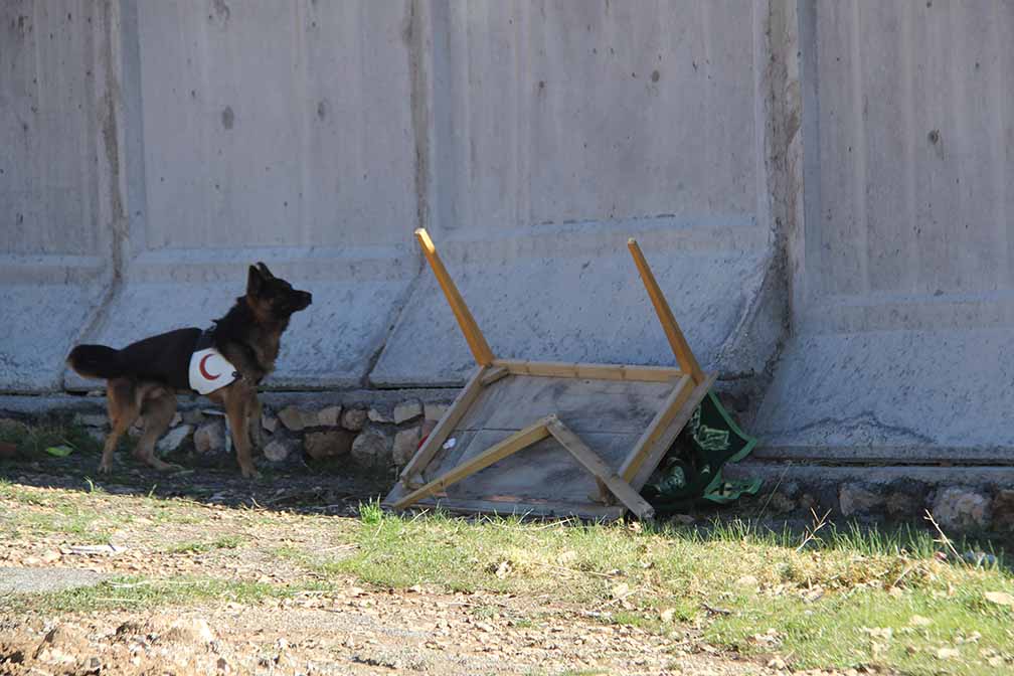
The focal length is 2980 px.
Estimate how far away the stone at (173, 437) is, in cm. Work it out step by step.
Edges: (189, 424), (161, 453)
Physical span ≈ 25.8 cm
Apparent span = sqrt((189 - 161)^2 + (453 - 424)^2) = 40 px
Distance = focal length * physical span / apparent span = 2980 * 25.8 / 40 = 1922.1 cm
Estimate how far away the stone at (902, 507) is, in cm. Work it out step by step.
Edges: (886, 508), (924, 508)
Physical span ≈ 18.0 cm
Apparent span = 924 - 886 = 38 px
Distance = focal length * physical span / apparent span = 2980 * 18.0 / 38 = 1411.6 cm
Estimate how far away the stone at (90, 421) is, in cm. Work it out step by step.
Edges: (73, 419), (111, 421)
Physical span ≈ 25.7 cm
Apparent span = sqrt((111 - 73)^2 + (421 - 419)^2) = 38 px
Distance = focal length * physical span / apparent span = 2980 * 25.7 / 38 = 2015.4 cm
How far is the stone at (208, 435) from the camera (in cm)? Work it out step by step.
Edges: (208, 421), (208, 453)
Physical span ≈ 20.2 cm
Apparent span = 453 - 421 = 32 px
Distance = focal length * physical span / apparent span = 2980 * 20.2 / 32 = 1881.1 cm
